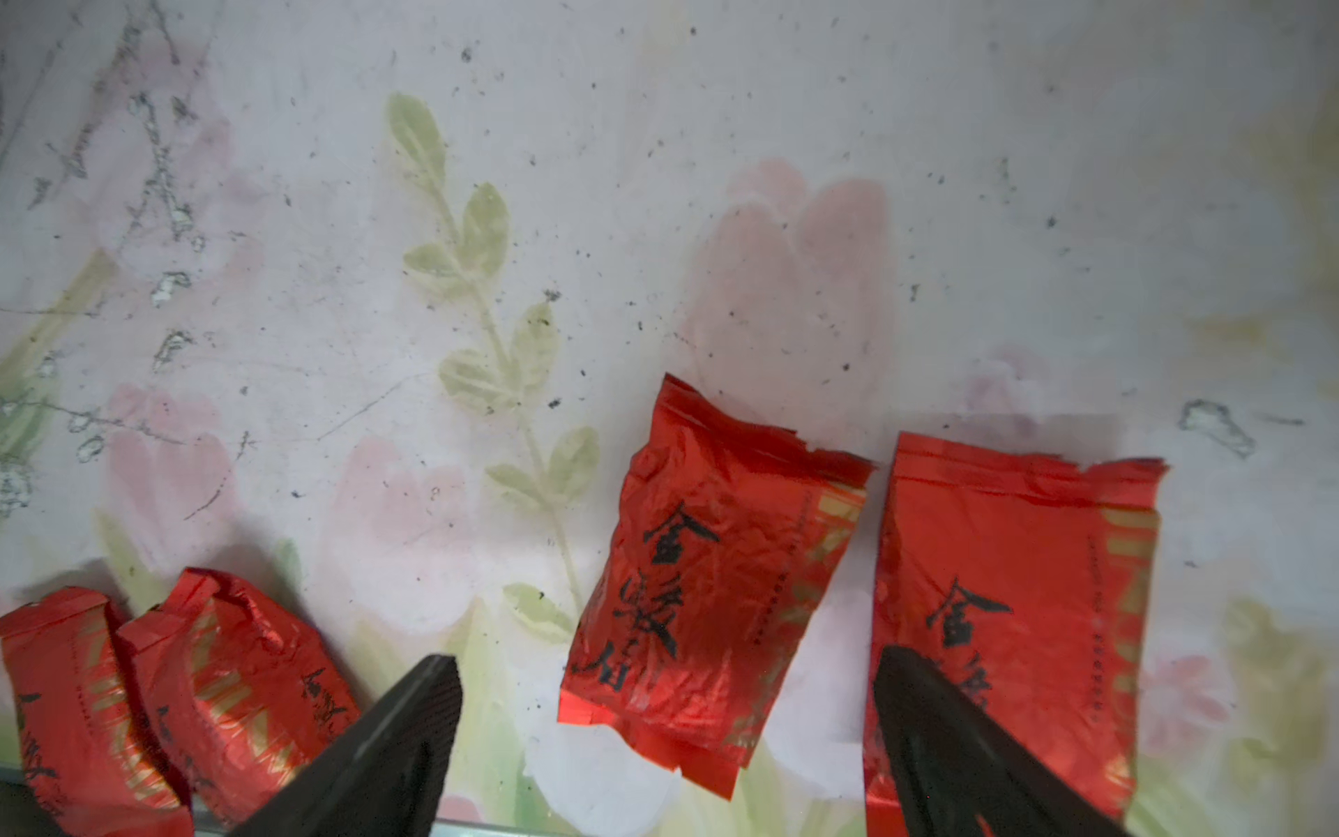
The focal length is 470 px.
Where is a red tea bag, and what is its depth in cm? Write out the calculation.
Pixel: (704, 579)
Endpoints: (633, 749), (771, 427)
Size in the image = √((771 − 633)² + (749 − 427)²) = 350 px
Real size ≈ 8.7 cm
Distance = focal length × real size ÷ size in the image = 470 × 8.7 ÷ 350 = 11.7 cm
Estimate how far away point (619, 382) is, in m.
0.133
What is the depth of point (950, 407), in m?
0.119
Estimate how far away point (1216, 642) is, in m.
0.118
